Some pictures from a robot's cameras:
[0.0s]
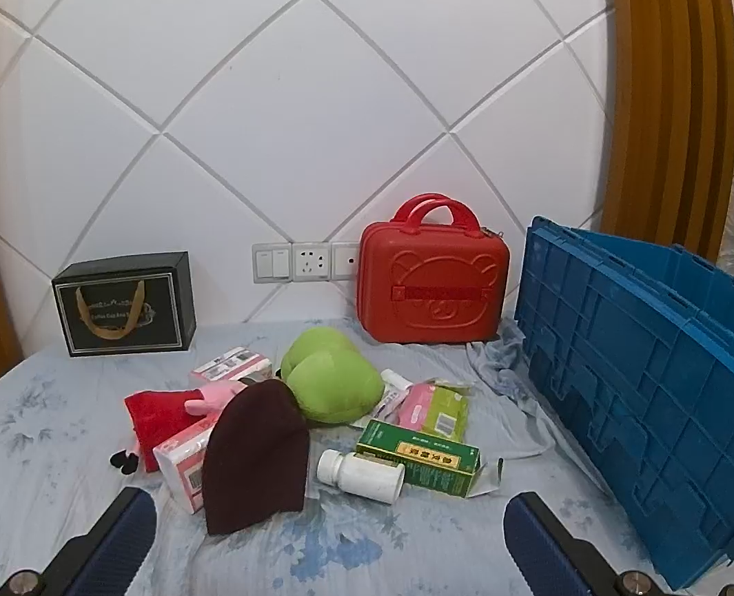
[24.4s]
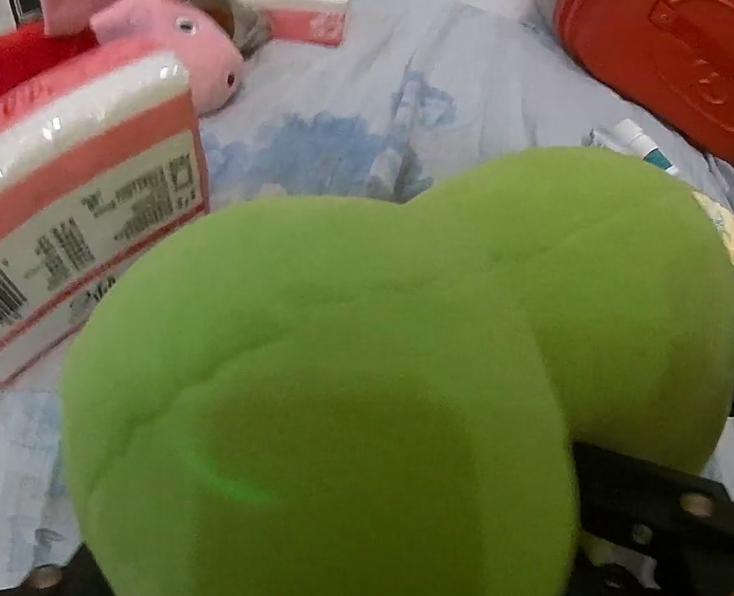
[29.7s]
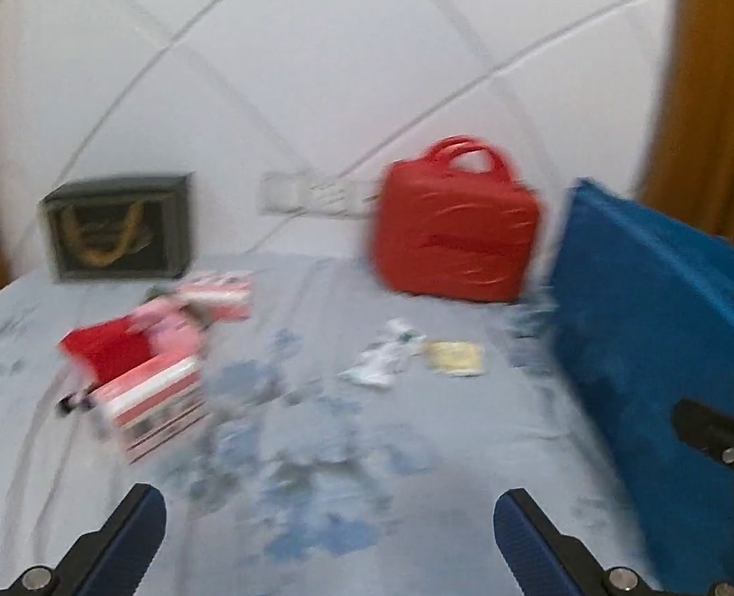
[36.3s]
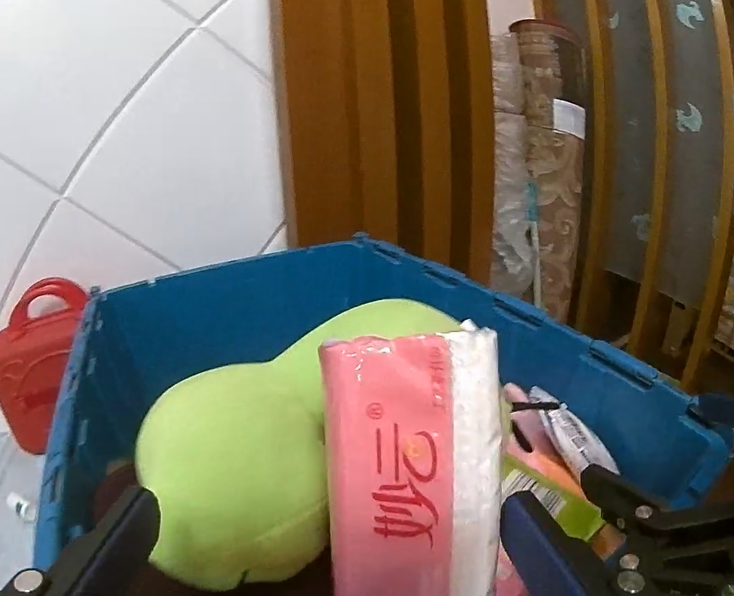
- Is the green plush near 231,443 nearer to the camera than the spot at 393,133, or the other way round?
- The green plush near 231,443
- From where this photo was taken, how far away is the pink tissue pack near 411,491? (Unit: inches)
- About 4.2 in
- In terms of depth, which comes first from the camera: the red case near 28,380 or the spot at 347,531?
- The spot at 347,531
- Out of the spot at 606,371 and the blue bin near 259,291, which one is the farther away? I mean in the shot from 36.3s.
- The blue bin near 259,291
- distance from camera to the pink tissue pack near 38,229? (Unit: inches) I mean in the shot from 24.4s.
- About 3.7 in
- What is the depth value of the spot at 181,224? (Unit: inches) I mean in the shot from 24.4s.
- About 5.5 in
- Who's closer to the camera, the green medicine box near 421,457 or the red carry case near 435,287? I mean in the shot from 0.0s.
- The green medicine box
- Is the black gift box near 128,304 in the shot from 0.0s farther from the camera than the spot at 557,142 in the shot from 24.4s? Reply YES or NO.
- YES
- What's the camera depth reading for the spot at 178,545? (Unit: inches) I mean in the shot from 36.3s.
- About 5.0 in
